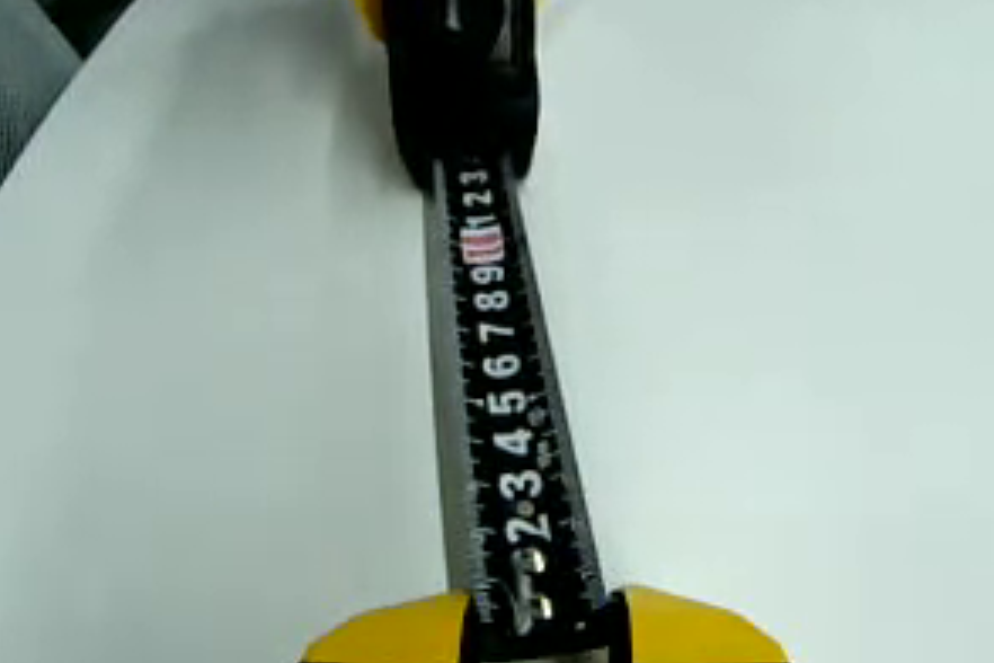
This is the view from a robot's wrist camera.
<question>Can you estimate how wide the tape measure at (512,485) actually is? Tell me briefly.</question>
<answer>I'd say 2.6 cm.</answer>
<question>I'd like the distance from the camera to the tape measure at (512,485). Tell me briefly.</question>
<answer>13.3 cm or so.</answer>
